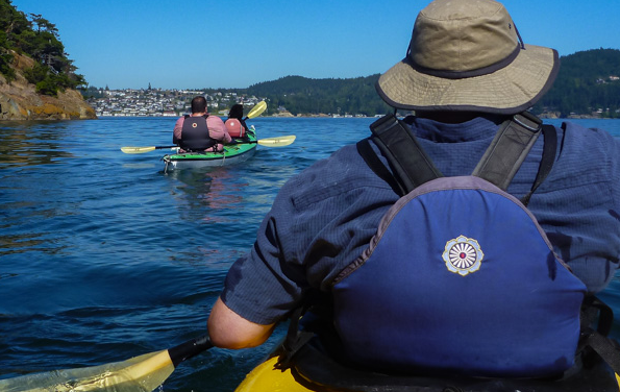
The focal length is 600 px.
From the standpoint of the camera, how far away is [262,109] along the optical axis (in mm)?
19911

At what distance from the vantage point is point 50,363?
3807 millimetres

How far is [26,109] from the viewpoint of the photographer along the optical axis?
52231 mm

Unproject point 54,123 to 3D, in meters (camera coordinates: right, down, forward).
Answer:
(-20.87, -5.88, 46.62)

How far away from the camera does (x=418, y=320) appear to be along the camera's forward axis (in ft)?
5.33

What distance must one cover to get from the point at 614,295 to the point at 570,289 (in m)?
4.40

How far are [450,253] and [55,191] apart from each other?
403 inches

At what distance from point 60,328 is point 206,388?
1497mm

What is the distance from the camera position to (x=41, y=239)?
6.92 metres

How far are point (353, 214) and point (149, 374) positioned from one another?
200 cm

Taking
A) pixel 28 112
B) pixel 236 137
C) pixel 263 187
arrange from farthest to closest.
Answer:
1. pixel 28 112
2. pixel 236 137
3. pixel 263 187

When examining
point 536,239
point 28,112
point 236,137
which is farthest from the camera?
point 28,112

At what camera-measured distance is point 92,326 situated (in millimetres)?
4482

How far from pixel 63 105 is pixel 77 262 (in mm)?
59085

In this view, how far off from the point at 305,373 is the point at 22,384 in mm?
1992

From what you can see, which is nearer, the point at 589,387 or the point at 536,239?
the point at 536,239

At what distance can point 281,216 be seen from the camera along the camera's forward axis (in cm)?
179

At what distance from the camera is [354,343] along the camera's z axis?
1.82 m

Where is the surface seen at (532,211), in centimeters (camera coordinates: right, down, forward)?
(59, 4, 167)

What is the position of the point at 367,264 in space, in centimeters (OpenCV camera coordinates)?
(15, 18, 159)

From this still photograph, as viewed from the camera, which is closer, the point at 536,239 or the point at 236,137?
the point at 536,239

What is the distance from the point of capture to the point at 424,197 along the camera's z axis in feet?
5.01

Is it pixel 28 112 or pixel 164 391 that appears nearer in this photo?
pixel 164 391
